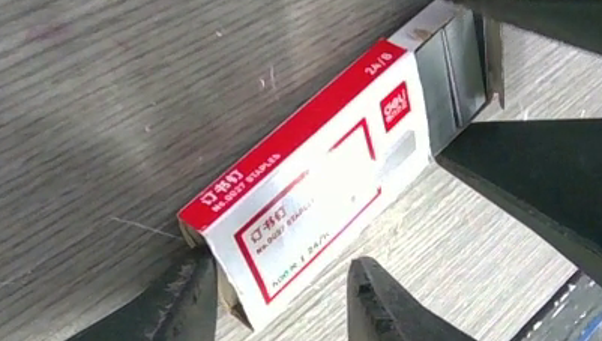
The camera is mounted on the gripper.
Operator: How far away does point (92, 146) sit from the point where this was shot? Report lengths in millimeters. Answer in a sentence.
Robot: The distance between the lens and point (92, 146) is 120mm.
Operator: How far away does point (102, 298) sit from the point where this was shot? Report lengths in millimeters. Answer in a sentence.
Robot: The distance between the lens and point (102, 298) is 134mm.
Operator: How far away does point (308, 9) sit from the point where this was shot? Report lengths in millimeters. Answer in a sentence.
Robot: The distance between the lens and point (308, 9) is 144mm.
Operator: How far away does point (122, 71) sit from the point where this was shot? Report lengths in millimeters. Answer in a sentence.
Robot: The distance between the lens and point (122, 71) is 118mm.
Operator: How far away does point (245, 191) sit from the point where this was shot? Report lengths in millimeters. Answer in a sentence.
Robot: The distance between the lens and point (245, 191) is 135mm.
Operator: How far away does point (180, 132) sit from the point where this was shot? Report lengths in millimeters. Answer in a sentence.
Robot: The distance between the lens and point (180, 132) is 132mm.
